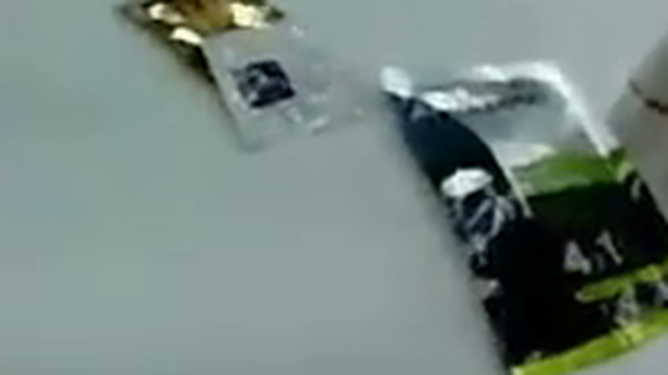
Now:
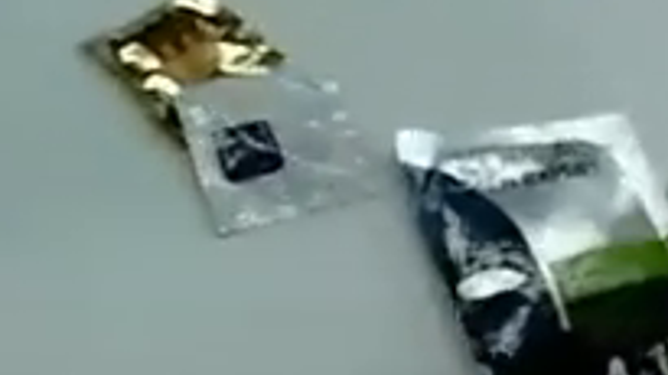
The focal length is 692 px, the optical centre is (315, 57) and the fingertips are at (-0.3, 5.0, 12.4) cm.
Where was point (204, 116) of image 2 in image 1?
[226, 57]
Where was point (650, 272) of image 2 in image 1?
[593, 178]
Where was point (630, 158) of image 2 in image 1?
[573, 92]
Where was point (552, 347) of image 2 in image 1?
[519, 231]
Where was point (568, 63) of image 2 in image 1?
[517, 20]
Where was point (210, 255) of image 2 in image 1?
[235, 166]
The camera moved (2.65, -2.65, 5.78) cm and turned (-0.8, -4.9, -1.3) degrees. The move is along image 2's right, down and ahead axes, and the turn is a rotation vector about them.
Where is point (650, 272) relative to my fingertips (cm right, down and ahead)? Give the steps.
In image 1: (593, 178)
Lens distortion: too large to triangulate
Estimated depth ≈ 23.8 cm
Right of the camera ≈ 13.1 cm
Down from the camera ≈ 8.4 cm
Offset = (right, down, depth) - fingertips = (13.1, 8.4, 23.8) - (-0.3, 5.0, 12.4) = (13.4, 3.4, 11.4) cm
Would the fingertips close on that exact spot? no
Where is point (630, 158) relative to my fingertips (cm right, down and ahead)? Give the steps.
In image 1: (573, 92)
Lens distortion: too large to triangulate
Estimated depth ≈ 28.3 cm
Right of the camera ≈ 14.0 cm
Down from the camera ≈ 4.5 cm
Offset = (right, down, depth) - fingertips = (14.0, 4.5, 28.3) - (-0.3, 5.0, 12.4) = (14.3, -0.5, 15.9) cm
Would the fingertips close on that exact spot? no
